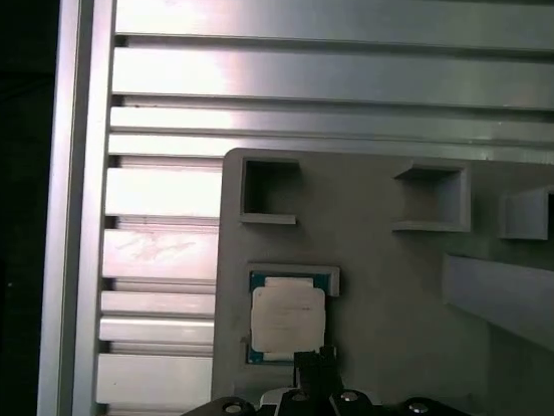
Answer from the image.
Prompt: Give the depth of the point at column 401, row 239 relative to the camera. [centimeters] Answer in a sentence.
Response: From the lens, the point at column 401, row 239 is about 24.8 cm away.

Prompt: From where this photo was taken, how far away is the point at column 229, row 15? [centimeters] Answer in a sentence.
Response: The depth at the point at column 229, row 15 is 26.6 cm.

Prompt: Estimate the camera's range to the point at column 295, row 188. [centimeters] Answer in a sentence.
Response: As far as I can tell, the point at column 295, row 188 is 25.2 cm from the camera.

Prompt: Which of the point at column 270, row 96 and the point at column 296, row 409 is the camera farther from? Answer in a sentence.
Response: In this photo, of the point at column 270, row 96 and the point at column 296, row 409, the more distant one is the point at column 270, row 96.

Prompt: More than 200 cm between the camera and the point at column 15, row 128?
Response: No

